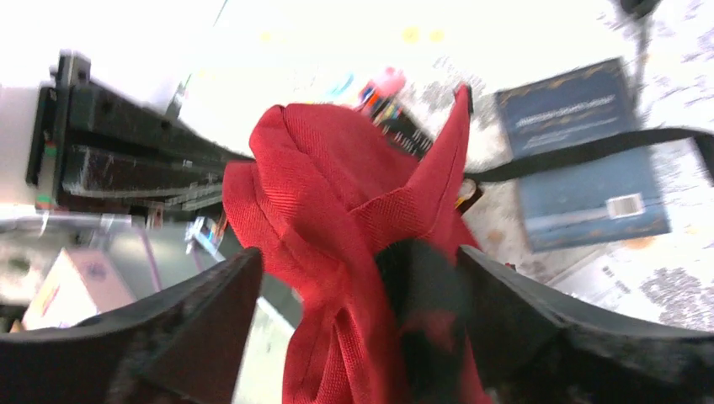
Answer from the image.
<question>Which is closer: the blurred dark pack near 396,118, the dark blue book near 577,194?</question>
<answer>dark blue book</answer>
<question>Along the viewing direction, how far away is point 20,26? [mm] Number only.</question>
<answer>575</answer>
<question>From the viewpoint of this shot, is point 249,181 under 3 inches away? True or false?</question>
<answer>false</answer>
